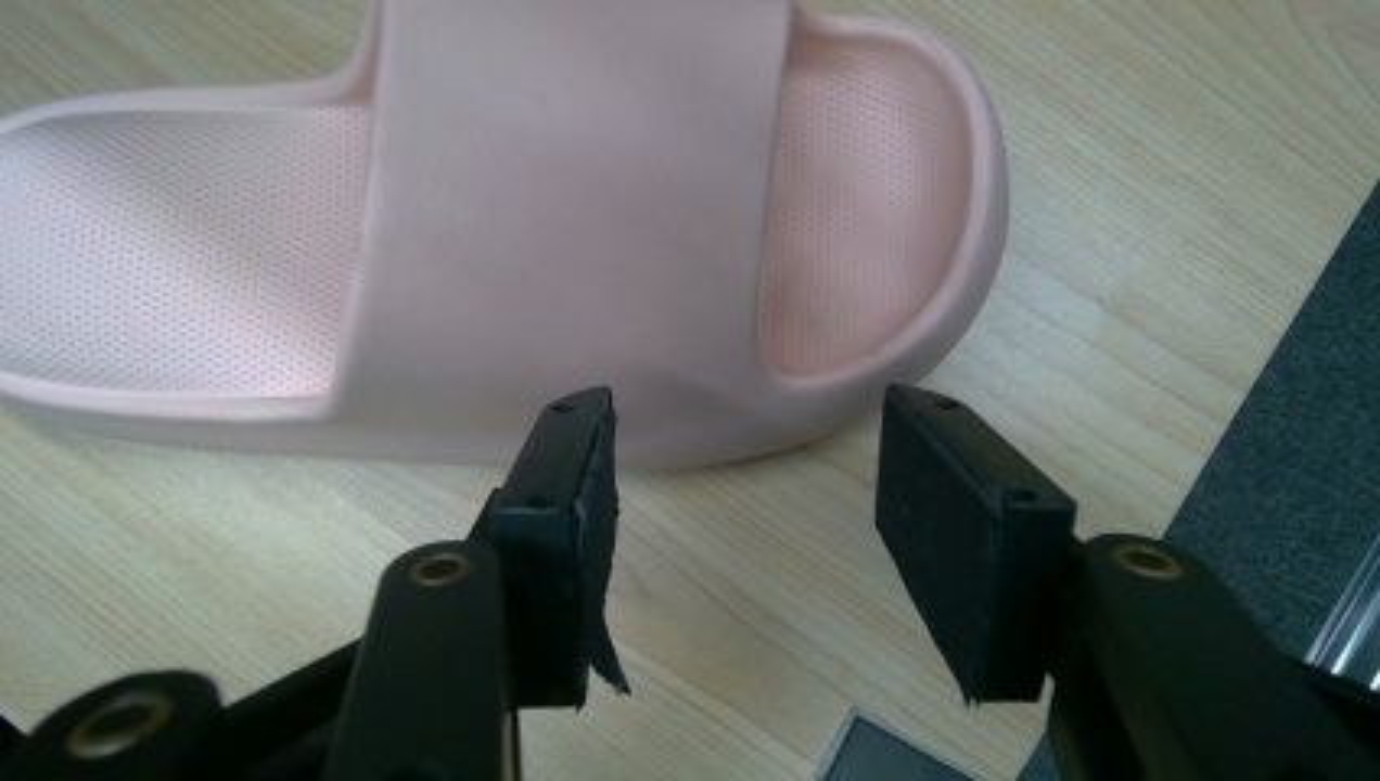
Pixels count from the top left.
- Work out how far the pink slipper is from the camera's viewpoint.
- Approx. 13.6 centimetres
